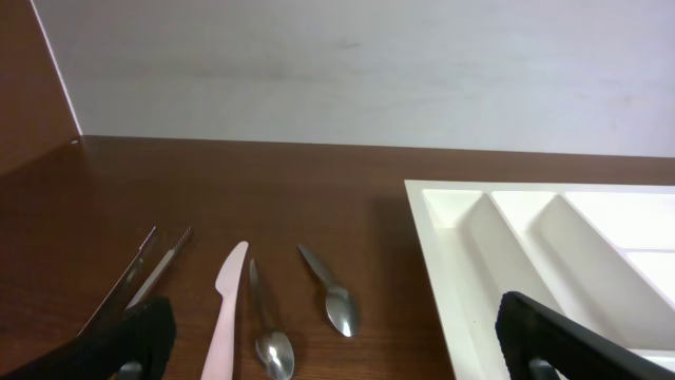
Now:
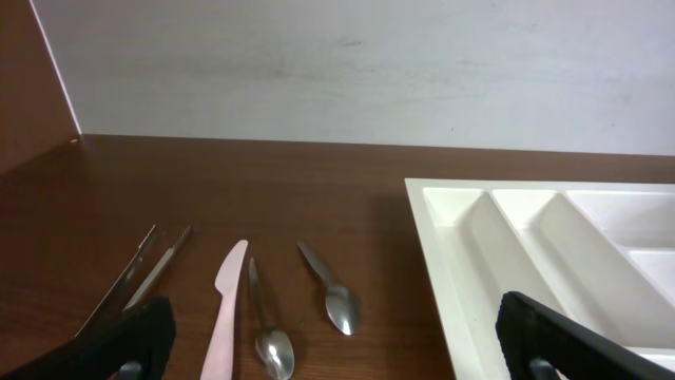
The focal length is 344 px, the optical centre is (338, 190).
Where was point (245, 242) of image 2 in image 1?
[245, 243]
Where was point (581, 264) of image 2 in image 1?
[581, 265]
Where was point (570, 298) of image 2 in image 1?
[569, 299]
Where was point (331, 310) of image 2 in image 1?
[331, 312]
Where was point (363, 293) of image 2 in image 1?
[363, 295]
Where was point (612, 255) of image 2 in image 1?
[611, 257]
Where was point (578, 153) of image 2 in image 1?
[577, 155]
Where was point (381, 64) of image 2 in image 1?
[381, 66]
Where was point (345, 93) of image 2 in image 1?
[345, 95]
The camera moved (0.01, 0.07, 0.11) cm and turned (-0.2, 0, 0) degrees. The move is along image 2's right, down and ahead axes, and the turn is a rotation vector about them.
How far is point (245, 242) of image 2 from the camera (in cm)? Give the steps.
In image 1: (245, 243)
Lens distortion: small
Corrected for the turn = (245, 243) rotated by (0.2, 0, 0) degrees = (245, 242)
Parallax in x = 245 - 245 = 0 px, too small to triangulate
Depth: about 38.0 cm
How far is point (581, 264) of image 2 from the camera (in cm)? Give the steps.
In image 1: (581, 265)
Lens distortion: small
Corrected for the turn = (581, 265) rotated by (0.2, 0, 0) degrees = (581, 264)
Parallax in x = 581 - 581 = 0 px, too small to triangulate
Depth: about 33.7 cm
